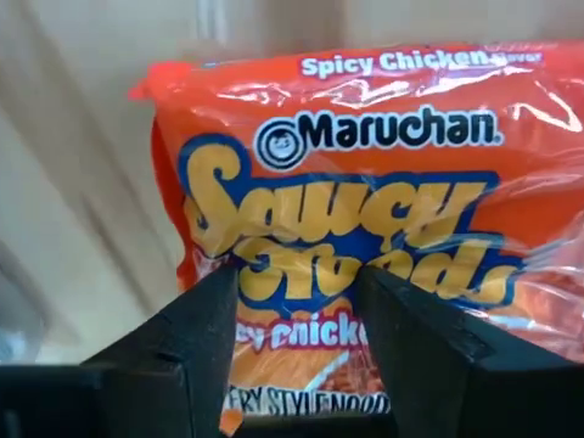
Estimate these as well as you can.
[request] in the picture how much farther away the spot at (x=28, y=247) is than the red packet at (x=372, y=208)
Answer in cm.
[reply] 3.3 cm
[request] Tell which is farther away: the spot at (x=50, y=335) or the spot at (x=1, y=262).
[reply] the spot at (x=50, y=335)
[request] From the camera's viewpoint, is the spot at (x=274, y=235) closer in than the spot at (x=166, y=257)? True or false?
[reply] true
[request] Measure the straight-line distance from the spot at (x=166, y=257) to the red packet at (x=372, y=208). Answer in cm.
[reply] 7.4 cm
